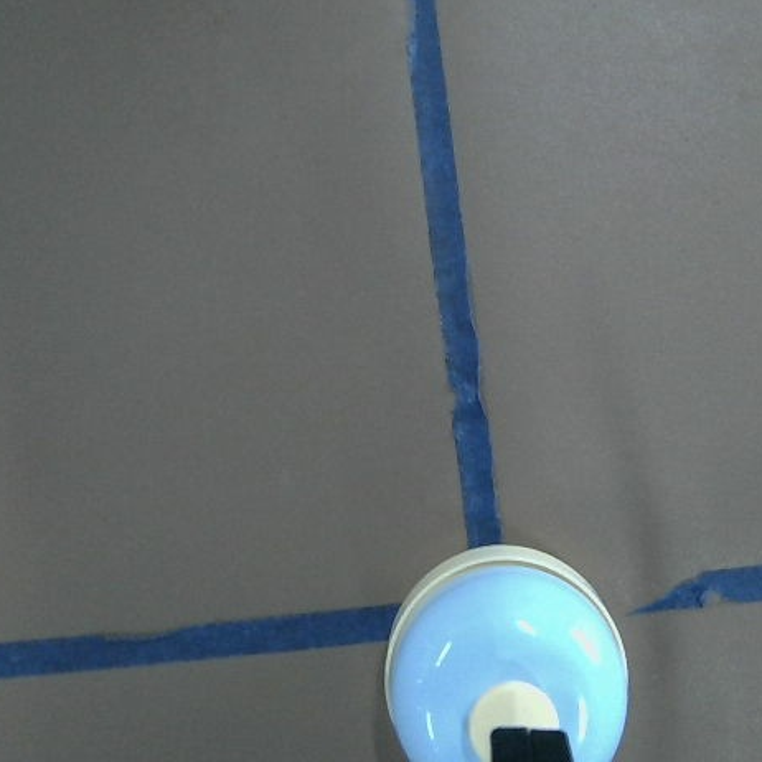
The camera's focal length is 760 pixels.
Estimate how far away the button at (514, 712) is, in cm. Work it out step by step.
True size ~ 2.0 cm
Endpoints: (469, 735), (548, 696)
Apparent size = sqrt((548 - 469)**2 + (735 - 696)**2) = 88 px
Distance = focal length * true size / apparent size = 760 * 2.0 / 88 = 17.3 cm
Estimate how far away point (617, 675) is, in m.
0.186
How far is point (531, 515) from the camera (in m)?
0.214
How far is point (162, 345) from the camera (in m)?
0.218
